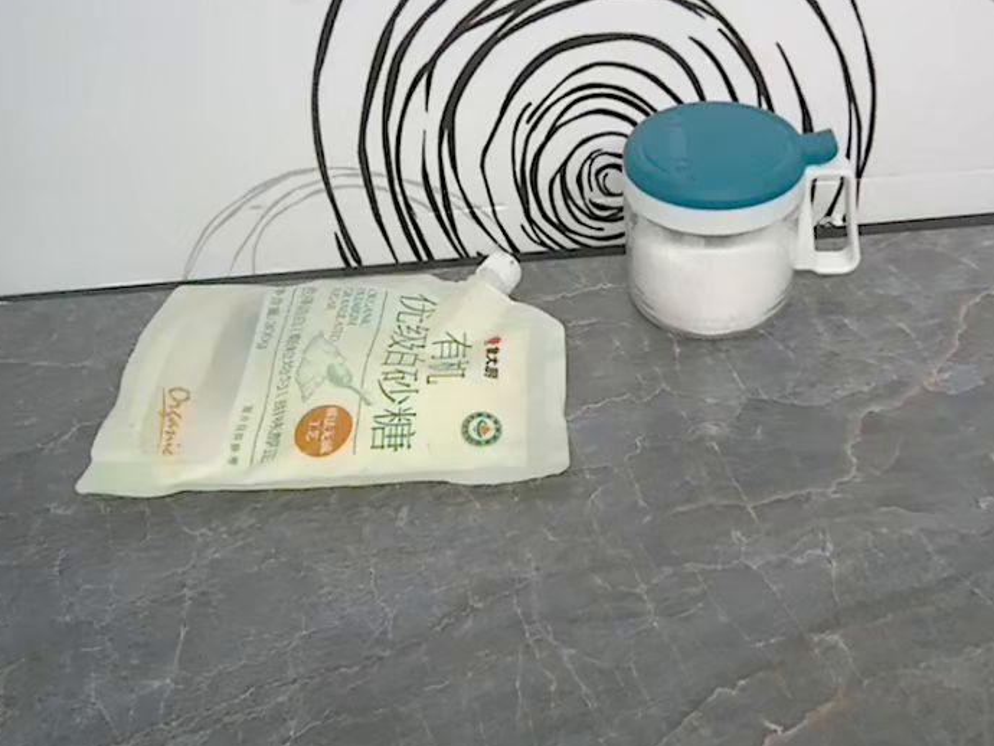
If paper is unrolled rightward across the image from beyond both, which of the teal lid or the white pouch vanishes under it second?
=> the teal lid
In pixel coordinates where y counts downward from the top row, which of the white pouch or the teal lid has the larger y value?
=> the white pouch
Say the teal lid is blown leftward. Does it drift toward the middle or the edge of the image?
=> the middle
